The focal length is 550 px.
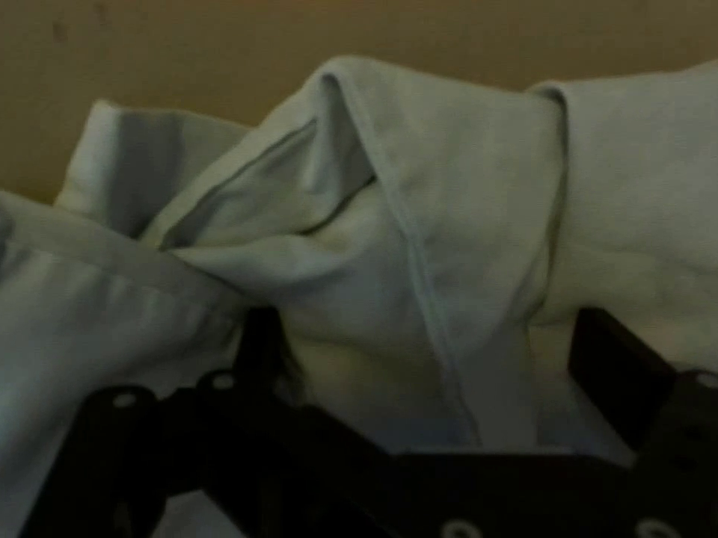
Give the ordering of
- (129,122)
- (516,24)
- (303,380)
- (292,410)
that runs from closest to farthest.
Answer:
1. (292,410)
2. (129,122)
3. (303,380)
4. (516,24)

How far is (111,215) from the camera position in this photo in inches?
4.96

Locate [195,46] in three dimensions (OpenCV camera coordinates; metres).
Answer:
(-0.038, -0.052, 0.125)

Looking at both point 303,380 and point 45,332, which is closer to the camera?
point 45,332

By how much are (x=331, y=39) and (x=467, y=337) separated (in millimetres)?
85

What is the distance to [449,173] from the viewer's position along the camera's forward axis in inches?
5.42

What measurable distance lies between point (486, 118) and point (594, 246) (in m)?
0.050

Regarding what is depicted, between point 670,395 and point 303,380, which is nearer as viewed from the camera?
point 670,395

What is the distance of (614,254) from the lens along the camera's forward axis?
0.161 meters

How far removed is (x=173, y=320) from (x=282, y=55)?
0.072 meters

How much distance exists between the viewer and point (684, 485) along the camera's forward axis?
0.082 meters

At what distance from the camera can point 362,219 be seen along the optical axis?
136 millimetres

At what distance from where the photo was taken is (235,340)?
5.80 inches

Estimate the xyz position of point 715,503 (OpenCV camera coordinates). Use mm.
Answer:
(48, 32, 79)

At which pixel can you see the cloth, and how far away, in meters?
[480,164], 0.142 meters

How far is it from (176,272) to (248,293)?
0.063 ft

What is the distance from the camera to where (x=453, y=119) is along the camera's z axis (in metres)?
0.139

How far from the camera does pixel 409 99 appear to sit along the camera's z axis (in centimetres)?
13.4
